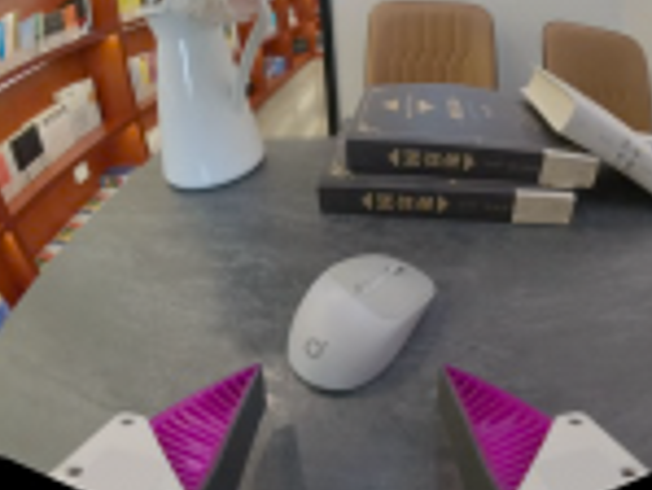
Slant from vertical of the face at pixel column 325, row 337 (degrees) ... 55
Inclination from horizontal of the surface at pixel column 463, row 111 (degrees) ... 3
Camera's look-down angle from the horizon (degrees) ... 39
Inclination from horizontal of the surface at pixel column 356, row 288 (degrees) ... 9
